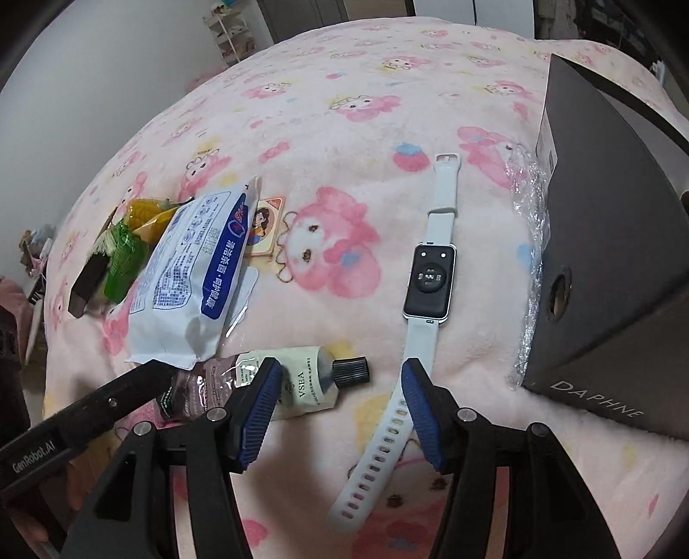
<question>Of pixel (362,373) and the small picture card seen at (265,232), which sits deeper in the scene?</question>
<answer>The small picture card seen at (265,232)</answer>
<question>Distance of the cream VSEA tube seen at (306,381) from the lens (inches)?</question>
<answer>4.5 in</answer>
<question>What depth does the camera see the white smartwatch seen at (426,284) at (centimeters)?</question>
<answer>13.0 cm</answer>
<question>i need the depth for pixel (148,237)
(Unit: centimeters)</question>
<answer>19.5 cm</answer>
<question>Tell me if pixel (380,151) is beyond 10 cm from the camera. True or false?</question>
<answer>True</answer>
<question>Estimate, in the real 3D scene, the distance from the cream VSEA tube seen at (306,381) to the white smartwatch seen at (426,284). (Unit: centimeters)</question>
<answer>7.6 cm</answer>
